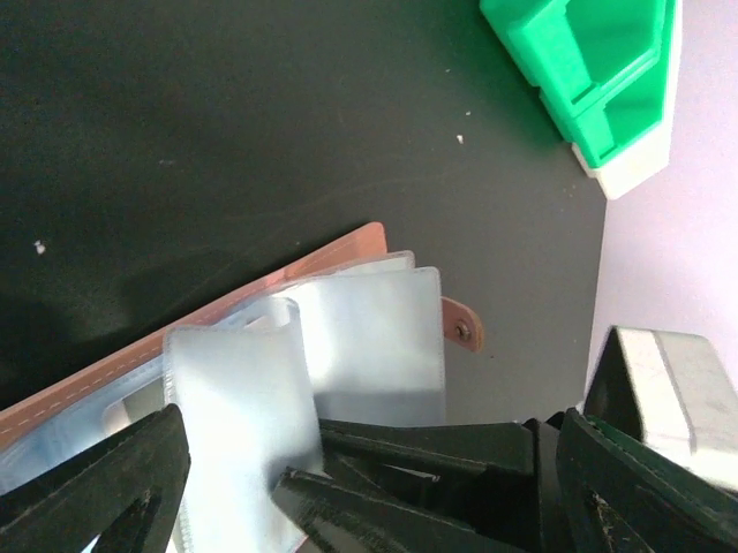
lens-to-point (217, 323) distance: 13.0 cm.
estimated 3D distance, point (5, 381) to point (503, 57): 30.6 cm.
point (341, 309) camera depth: 15.8 cm.
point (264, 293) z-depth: 14.4 cm.
